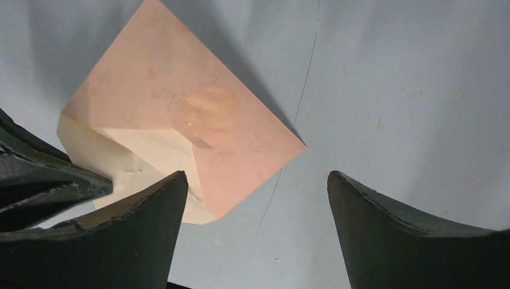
Does the envelope at 198,114 lie on the left-hand or right-hand side of the gripper?
(a) right (b) left
b
How much farther forward along the gripper's pointing direction is the envelope at 198,114 than the fingertips?
(a) 7.2 cm (b) 3.3 cm (c) 1.5 cm
a
